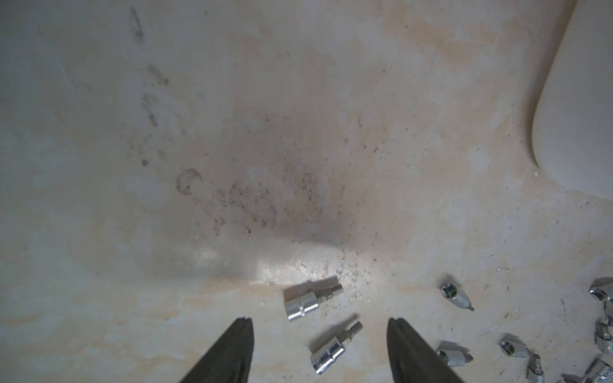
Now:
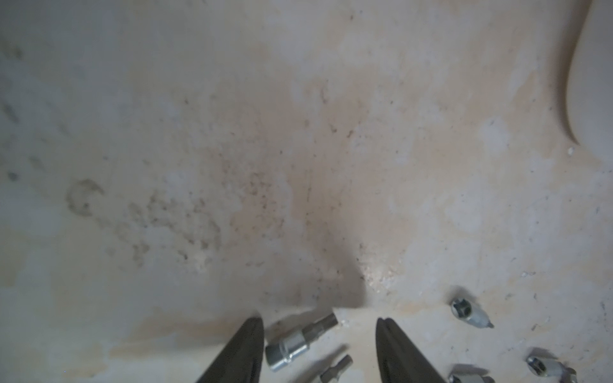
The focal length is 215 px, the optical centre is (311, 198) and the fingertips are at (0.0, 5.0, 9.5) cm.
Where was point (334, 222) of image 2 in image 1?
[358, 214]
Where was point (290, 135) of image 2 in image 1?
[334, 148]
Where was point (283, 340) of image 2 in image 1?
[300, 297]
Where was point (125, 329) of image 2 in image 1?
[197, 284]
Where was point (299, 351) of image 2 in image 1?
[312, 307]
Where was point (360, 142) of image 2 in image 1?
[382, 156]
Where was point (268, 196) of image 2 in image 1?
[313, 191]
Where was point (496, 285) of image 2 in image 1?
[477, 276]
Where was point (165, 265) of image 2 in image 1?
[234, 235]
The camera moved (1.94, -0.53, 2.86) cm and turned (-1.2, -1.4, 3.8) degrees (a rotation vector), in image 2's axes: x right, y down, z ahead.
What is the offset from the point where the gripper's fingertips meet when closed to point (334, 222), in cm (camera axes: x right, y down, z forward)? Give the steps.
In image 1: (358, 214)
Lens distortion: small
With the camera's turn undone = (358, 214) rotated by (1.2, 1.4, -3.8) degrees = (364, 206)
Disparity in x = 364 - 334 = 30 px
Pixels from centre = 364 - 311 = 53 px
Depth = (focal length * move right - pixels from centre * move ahead) / disparity = (215 * 1.94 - 53 * 2.86) / 30 = (417.1 - 151.58) / 30 = 265.52 / 30 = 8.9 cm
Right of the camera = (x - centre x) * depth / focal length = (334 - 311) * 8.9 / 215 = 1.0 cm
Down from the camera = (y - centre y) * depth / focal length = (222 - 198) * 8.9 / 215 = 1.0 cm
From the fingertips = (right, down, depth) - fingertips = (1.0, 1.0, 8.9) - (0.0, 5.0, 9.5) = (1.0, -4.0, -0.6) cm
If I closed now, would that point be between the fingertips? no
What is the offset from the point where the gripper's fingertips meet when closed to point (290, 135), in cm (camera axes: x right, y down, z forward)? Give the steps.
In image 1: (334, 148)
Lens distortion: small
With the camera's turn undone = (334, 148) rotated by (1.2, 1.4, -3.8) degrees = (336, 141)
Disparity in x = 336 - 290 = 46 px
Pixels from centre = 336 - 311 = 25 px
Depth = (focal length * move right - pixels from centre * move ahead) / disparity = (215 * 1.94 - 25 * 2.86) / 46 = (417.1 - 71.5) / 46 = 345.6 / 46 = 7.5 cm
Right of the camera = (x - centre x) * depth / focal length = (290 - 311) * 7.5 / 215 = -0.7 cm
Down from the camera = (y - centre y) * depth / focal length = (135 - 198) * 7.5 / 215 = -2.2 cm
From the fingertips = (right, down, depth) - fingertips = (-0.7, -2.2, 7.5) - (0.0, 5.0, 9.5) = (-0.7, -7.2, -2.0) cm
If I closed now, would that point be between the fingertips? no
